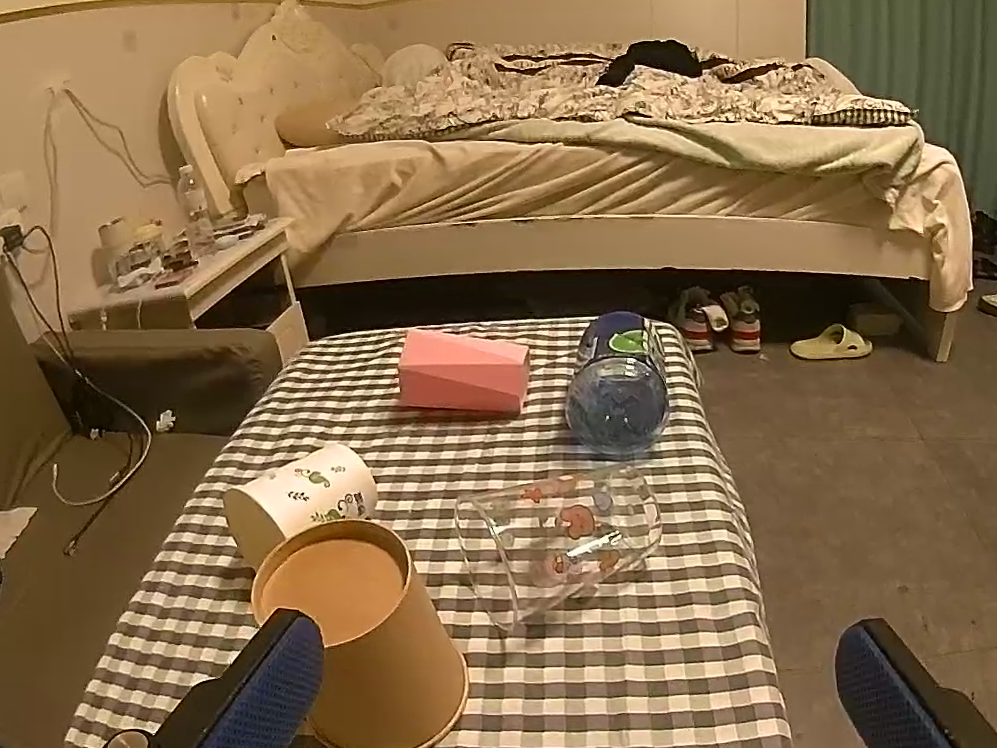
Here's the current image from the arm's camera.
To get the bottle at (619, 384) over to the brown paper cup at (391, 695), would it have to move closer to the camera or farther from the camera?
Closer
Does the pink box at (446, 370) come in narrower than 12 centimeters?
Yes
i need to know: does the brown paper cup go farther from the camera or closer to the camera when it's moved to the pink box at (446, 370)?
Farther
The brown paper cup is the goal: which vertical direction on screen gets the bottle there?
Down
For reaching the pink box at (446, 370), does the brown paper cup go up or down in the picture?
Up
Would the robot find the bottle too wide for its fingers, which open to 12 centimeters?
No
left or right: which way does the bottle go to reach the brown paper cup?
Left
